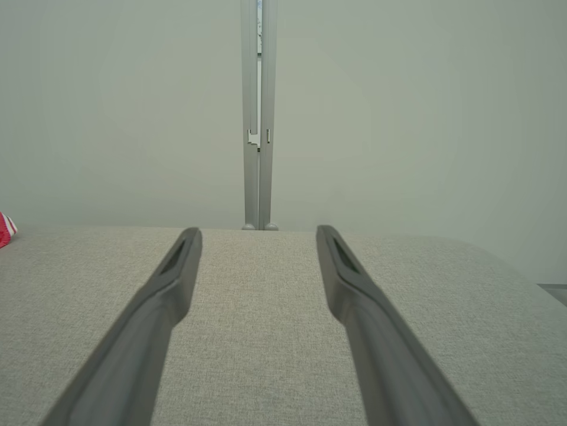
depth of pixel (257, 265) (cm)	40
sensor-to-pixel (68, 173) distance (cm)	75
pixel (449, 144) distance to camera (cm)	77
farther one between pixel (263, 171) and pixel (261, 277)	pixel (263, 171)
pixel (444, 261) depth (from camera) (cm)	46
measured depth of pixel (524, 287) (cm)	42
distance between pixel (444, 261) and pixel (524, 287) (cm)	10
